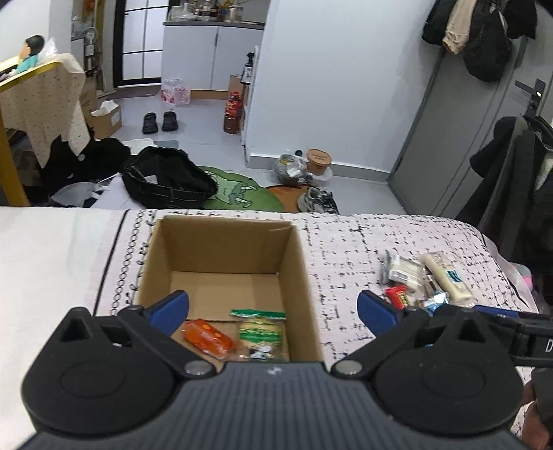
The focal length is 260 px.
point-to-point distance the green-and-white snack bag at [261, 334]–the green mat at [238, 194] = 997 millimeters
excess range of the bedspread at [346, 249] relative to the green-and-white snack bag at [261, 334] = 153 millimeters
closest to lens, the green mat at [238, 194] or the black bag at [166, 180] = the black bag
